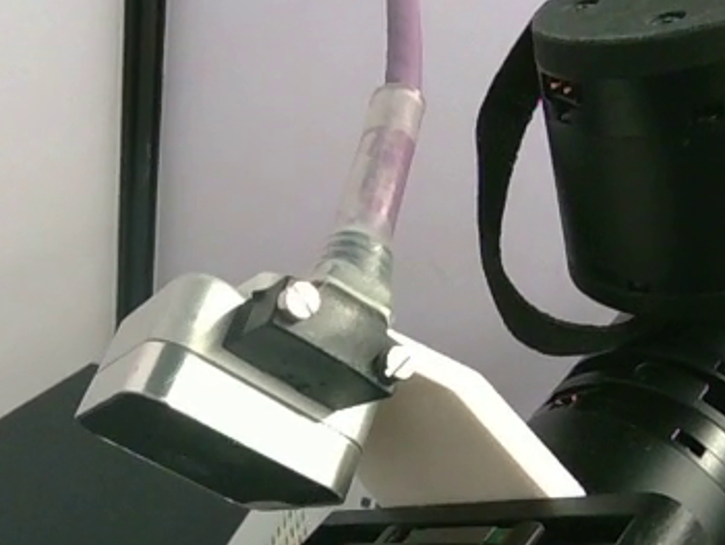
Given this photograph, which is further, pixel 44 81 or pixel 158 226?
pixel 158 226

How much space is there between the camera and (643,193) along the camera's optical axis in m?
0.159

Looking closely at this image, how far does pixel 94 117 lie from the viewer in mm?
771

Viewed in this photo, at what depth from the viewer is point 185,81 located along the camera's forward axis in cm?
81.9

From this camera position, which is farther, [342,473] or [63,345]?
[63,345]

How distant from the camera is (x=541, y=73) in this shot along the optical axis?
168mm

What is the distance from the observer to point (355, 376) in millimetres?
124

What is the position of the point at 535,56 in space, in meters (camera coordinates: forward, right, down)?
(0.169, 0.034, -0.042)

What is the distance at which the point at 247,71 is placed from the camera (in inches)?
31.39

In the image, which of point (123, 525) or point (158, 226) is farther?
point (158, 226)

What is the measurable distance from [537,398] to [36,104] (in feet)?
1.734

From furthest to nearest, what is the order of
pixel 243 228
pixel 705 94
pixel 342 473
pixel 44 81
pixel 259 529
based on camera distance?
pixel 243 228
pixel 44 81
pixel 259 529
pixel 705 94
pixel 342 473

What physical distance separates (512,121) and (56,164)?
0.624m

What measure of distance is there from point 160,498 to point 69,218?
0.285 m

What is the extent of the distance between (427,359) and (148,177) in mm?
746

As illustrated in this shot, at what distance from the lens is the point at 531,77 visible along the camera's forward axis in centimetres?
18.7

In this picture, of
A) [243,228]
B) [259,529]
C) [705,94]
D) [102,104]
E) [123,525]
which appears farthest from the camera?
[243,228]

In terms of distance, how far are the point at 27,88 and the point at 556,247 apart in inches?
18.74

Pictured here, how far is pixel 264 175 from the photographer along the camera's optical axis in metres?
0.820

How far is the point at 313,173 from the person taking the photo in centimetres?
80.4

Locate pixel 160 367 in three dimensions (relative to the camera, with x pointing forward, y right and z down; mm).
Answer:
(117, -30, 14)

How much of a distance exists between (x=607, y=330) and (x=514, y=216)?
573 mm

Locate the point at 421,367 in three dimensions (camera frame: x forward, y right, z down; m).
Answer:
(0.134, 0.010, 0.016)
